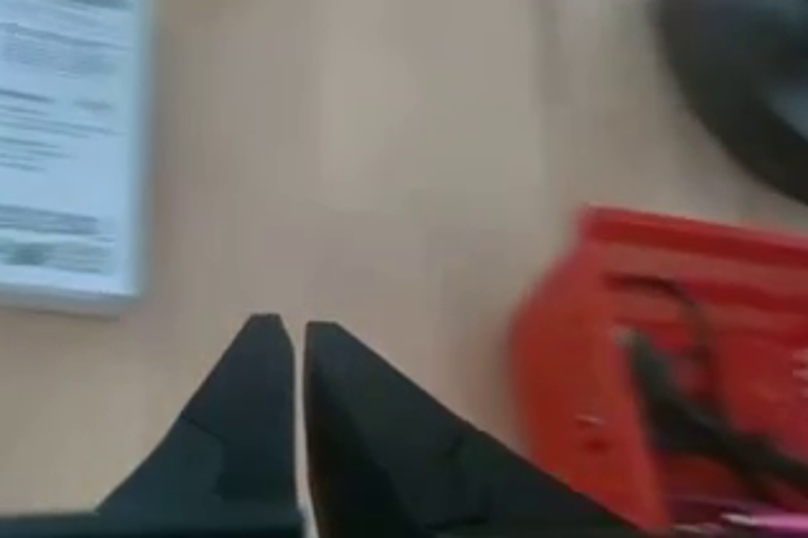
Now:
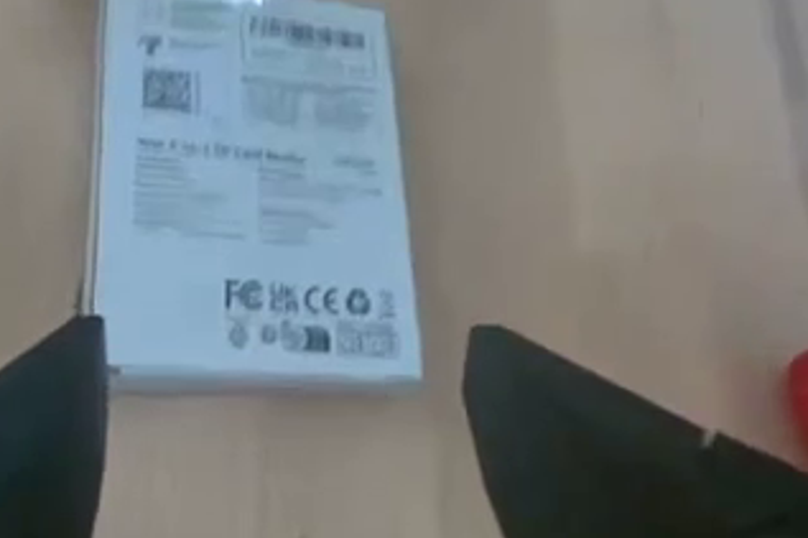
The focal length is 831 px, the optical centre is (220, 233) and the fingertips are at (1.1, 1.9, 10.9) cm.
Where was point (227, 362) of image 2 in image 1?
out of view
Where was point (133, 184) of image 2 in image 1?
out of view
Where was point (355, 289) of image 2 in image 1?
[75, 214]
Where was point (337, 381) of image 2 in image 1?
[46, 290]
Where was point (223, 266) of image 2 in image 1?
out of view
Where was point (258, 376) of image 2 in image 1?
out of view
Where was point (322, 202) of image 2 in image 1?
[55, 137]
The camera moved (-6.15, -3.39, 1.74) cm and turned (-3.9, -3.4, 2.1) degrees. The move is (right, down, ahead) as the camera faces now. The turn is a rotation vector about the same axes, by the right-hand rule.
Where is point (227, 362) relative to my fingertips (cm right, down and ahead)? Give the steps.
Match in image 1: out of view, so can't triangulate
Depth by eye ≈ 19.7 cm
Right of the camera = (x − centre x) × depth ÷ focal length = (227 − 220) × 19.7 ÷ 831 = 0.2 cm
Down from the camera = (y − centre y) × depth ÷ focal length = (362 − 233) × 19.7 ÷ 831 = 3.1 cm
From the fingertips = (right, down, depth) − fingertips = (0.2, 3.1, 19.7) − (1.1, 1.9, 10.9) = (-0.9, 1.2, 8.8) cm
Would closing now pinch that exact spot? no
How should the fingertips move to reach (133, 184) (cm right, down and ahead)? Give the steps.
Match in image 1: out of view, so can't triangulate
Depth by eye ≈ 20.9 cm
Right of the camera = (x − centre x) × depth ÷ focal length = (133 − 220) × 20.9 ÷ 831 = -2.2 cm
Down from the camera = (y − centre y) × depth ÷ focal length = (184 − 233) × 20.9 ÷ 831 = -1.2 cm
From the fingertips = (right, down, depth) − fingertips = (-2.2, -1.2, 20.9) − (1.1, 1.9, 10.9) = (-3.3, -3.1, 10.0) cm
Would closing now pinch that exact spot? no
